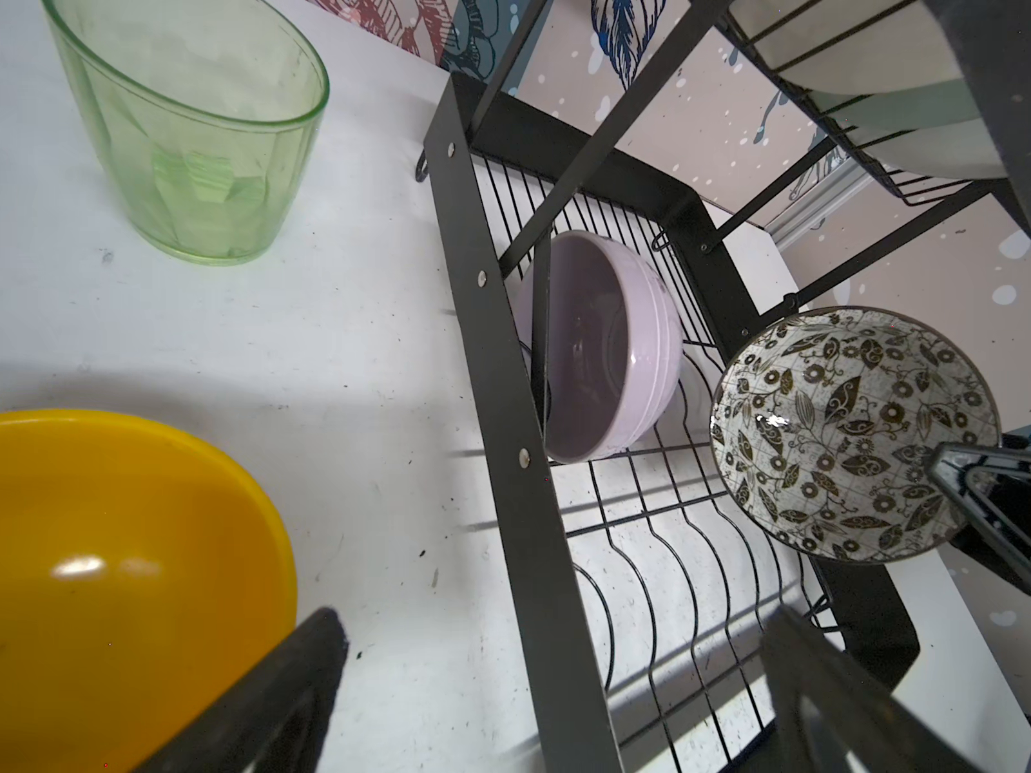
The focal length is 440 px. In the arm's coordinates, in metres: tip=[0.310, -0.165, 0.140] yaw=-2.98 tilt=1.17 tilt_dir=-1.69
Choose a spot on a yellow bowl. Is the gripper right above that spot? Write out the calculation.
Yellow bowl: pixel (117, 570)
Going straight down, the gripper lands at: (377, 669)
Gap right in the picture ~ -0.095 m
Gap up in the picture ~ 0.023 m
Picture right, in the arm's axes = (cos(yaw), sin(yaw)) = (cos(-2.98), sin(-2.98)) = (-0.987, -0.161)
Picture up, in the arm's axes = (-sin(yaw), cos(yaw)) = (0.161, -0.987)
Move = gap right * picture right + gap up * picture up = -0.095 * (-0.987, -0.161) + 0.023 * (0.161, -0.987) = (0.097, -0.007) m
Target = tip + move = (0.310, -0.165) + (0.097, -0.007) = (0.407, -0.172) m
Distance to move = sqrt(0.097**2 + (-0.007)**2) = 0.097 m
Lined up (within 0.02 m)? 0.097 >= 0.02, so no
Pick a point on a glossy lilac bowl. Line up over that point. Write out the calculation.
Glossy lilac bowl: pixel (624, 310)
Going straight down, the gripper lands at: (377, 669)
Gap right in the picture ~ 0.048 m
Gap up in the picture ~ 0.123 m
Picture right, in the arm's axes = (cos(yaw), sin(yaw)) = (cos(-2.98), sin(-2.98)) = (-0.987, -0.161)
Picture up, in the arm's axes = (-sin(yaw), cos(yaw)) = (0.161, -0.987)
Move = gap right * picture right + gap up * picture up = 0.048 * (-0.987, -0.161) + 0.123 * (0.161, -0.987) = (-0.028, -0.129) m
Target = tip + move = (0.310, -0.165) + (-0.028, -0.129) = (0.282, -0.294) m
Distance to move = sqrt((-0.028)**2 + (-0.129)**2) = 0.132 m
Lined up before the move (within 0.02 m)? 0.132 >= 0.02, so no
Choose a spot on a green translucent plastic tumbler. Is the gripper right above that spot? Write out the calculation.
Green translucent plastic tumbler: pixel (199, 175)
Going straight down, the gripper lands at: (377, 669)
Gap right in the picture ~ -0.119 m
Gap up in the picture ~ 0.143 m
Picture right, in the arm's axes = (cos(yaw), sin(yaw)) = (cos(-2.98), sin(-2.98)) = (-0.987, -0.161)
Picture up, in the arm's axes = (-sin(yaw), cos(yaw)) = (0.161, -0.987)
Move = gap right * picture right + gap up * picture up = -0.119 * (-0.987, -0.161) + 0.143 * (0.161, -0.987) = (0.140, -0.122) m
Target = tip + move = (0.310, -0.165) + (0.140, -0.122) = (0.450, -0.287) m
Distance to move = sqrt(0.140**2 + (-0.122)**2) = 0.186 m
Lined up (within 0.02 m)? 0.186 >= 0.02, so no
